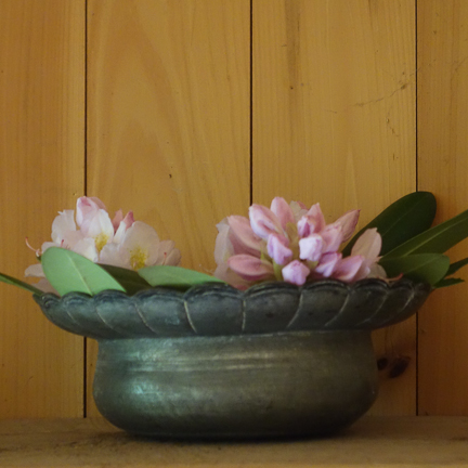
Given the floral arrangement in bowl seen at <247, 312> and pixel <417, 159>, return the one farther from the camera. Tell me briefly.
Pixel <417, 159> is further away.
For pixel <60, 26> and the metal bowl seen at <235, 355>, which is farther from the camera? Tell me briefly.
It would be pixel <60, 26>.
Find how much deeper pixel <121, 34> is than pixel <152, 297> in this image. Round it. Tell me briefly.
Something like 24 centimetres.
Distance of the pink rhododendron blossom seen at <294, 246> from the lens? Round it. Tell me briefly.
Roughly 101 centimetres.
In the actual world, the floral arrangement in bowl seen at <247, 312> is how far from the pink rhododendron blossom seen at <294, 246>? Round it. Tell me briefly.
Roughly 7 centimetres in a straight line.
